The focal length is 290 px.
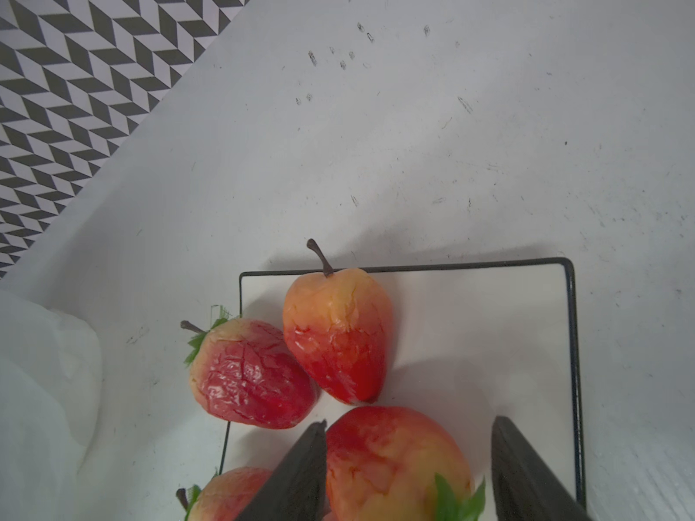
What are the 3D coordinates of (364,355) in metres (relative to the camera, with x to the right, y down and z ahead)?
(0.010, 0.046, 0.149)

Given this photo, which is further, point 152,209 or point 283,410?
point 152,209

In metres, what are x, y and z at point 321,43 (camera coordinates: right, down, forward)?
(-0.023, -0.198, 0.290)

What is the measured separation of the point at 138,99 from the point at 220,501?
0.483 metres

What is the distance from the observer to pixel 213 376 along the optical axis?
176 millimetres

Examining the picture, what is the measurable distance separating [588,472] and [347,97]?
0.924ft

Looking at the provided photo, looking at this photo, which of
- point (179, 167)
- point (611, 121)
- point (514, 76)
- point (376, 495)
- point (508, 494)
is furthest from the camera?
point (179, 167)

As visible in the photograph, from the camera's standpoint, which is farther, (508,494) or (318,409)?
(318,409)

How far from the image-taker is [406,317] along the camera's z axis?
17.6cm

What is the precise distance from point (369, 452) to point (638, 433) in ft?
0.392

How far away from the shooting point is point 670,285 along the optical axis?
4.65 inches

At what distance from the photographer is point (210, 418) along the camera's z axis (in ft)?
0.811

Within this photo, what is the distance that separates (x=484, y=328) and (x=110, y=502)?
36.0cm

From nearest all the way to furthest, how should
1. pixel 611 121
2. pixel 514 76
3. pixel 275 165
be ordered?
pixel 611 121
pixel 514 76
pixel 275 165

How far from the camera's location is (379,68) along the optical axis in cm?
24.2

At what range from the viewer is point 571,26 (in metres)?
0.167

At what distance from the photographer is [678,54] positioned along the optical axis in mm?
134

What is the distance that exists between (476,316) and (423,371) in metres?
0.042

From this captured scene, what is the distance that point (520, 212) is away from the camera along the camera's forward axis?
6.22 inches

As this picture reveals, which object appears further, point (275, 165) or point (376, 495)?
point (275, 165)

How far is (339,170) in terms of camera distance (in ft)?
0.782

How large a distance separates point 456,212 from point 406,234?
0.113 ft

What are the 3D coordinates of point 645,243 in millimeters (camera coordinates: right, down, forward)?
(145, -8, 125)
